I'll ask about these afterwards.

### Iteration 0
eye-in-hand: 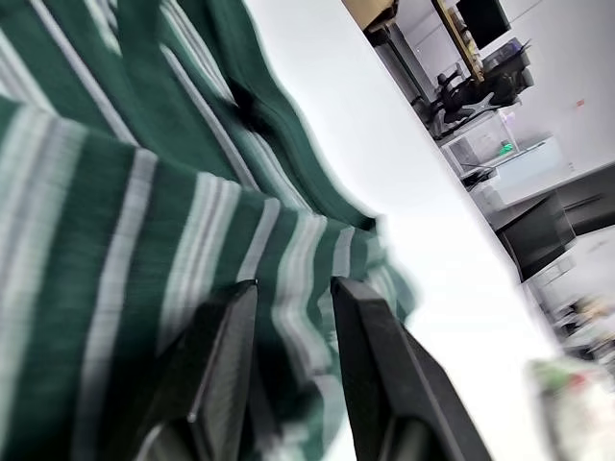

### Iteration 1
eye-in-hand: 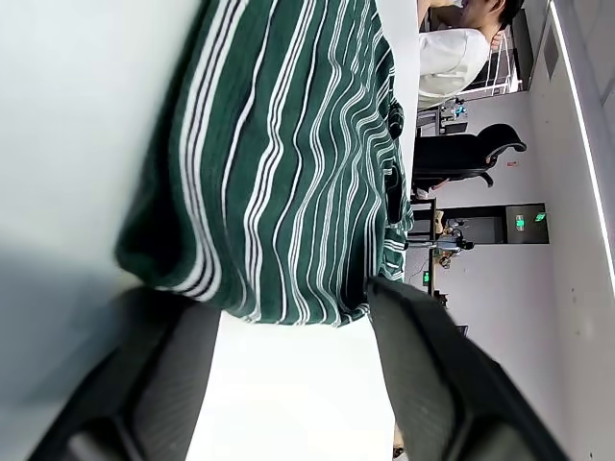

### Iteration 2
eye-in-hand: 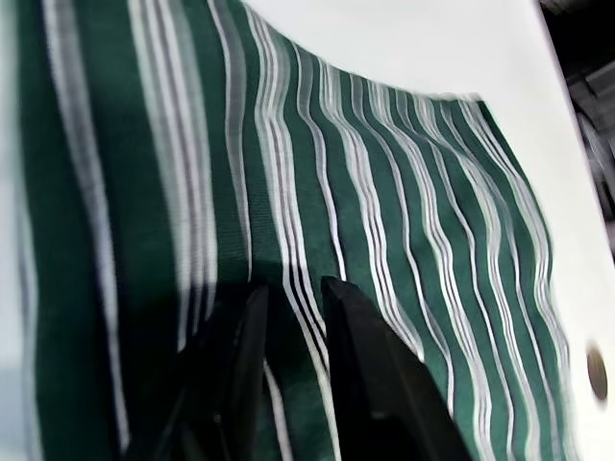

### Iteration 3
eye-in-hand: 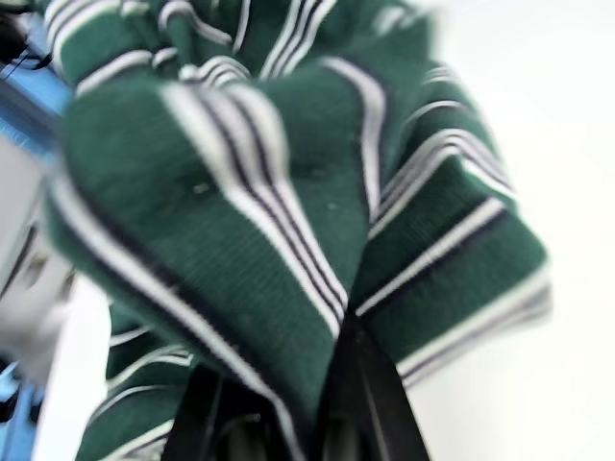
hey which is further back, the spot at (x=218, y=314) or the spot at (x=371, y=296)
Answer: the spot at (x=371, y=296)
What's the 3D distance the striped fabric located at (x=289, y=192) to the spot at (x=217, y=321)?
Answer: 0.030 metres
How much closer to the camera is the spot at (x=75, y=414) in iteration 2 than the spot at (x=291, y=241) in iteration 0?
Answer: 0.056 metres
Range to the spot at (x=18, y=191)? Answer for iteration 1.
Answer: 0.051 metres
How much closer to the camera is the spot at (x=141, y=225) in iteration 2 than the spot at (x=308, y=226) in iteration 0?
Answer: 0.050 metres
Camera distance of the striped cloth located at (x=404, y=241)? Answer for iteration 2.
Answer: 0.144 metres
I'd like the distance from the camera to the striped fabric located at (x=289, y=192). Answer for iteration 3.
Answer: 0.062 metres
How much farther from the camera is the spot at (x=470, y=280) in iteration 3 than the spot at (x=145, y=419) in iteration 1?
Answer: 0.021 metres
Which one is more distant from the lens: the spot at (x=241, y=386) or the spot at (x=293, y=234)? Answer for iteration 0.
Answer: the spot at (x=293, y=234)
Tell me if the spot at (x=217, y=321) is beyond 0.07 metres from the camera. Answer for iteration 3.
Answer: no
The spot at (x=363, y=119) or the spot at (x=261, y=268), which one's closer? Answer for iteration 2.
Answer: the spot at (x=261, y=268)
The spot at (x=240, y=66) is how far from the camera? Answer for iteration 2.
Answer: 0.113 metres
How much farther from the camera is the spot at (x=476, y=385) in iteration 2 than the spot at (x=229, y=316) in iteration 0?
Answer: 0.087 metres
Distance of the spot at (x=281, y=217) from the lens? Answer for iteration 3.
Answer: 0.061 metres
